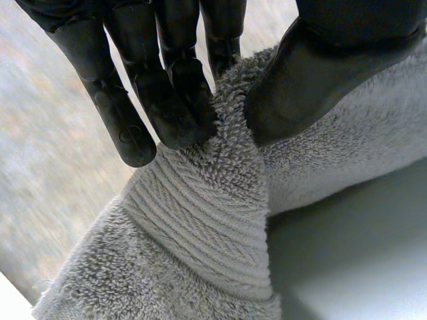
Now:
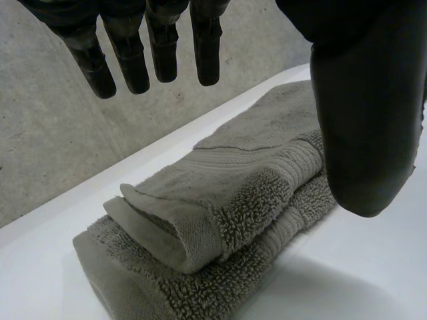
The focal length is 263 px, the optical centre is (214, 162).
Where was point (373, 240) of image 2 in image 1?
out of view
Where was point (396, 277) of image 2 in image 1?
out of view
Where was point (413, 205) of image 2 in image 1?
out of view
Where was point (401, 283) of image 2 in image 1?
out of view
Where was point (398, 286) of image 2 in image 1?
out of view
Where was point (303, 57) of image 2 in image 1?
out of view
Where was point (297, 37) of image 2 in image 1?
out of view
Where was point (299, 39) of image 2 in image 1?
out of view
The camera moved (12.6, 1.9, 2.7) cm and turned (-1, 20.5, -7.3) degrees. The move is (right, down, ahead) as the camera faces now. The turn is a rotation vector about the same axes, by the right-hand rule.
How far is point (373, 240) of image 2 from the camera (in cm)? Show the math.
In image 1: out of view, so can't triangulate
Depth ≈ 19.5 cm
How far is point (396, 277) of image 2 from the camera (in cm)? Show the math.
In image 1: out of view, so can't triangulate
Depth ≈ 16.5 cm
